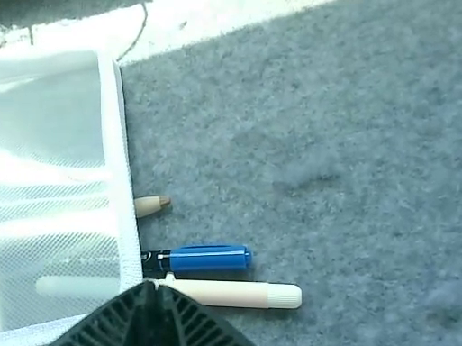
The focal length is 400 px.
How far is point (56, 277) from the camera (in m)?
0.22
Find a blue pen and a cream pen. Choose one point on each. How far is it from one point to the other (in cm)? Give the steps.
Blue pen: pixel (202, 259), depth ≈ 20.2 cm
Cream pen: pixel (233, 295), depth ≈ 19.3 cm
Difference in the image plane ≈ 2.2 cm
Depth difference = 20.2 − 19.3 = 0.9 cm
Straight-line distance = √(difference in the image plane² + depth difference²) = √(2.2² + 0.9²) = 2.4 cm
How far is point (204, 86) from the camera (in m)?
0.26
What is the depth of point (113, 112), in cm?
24.8
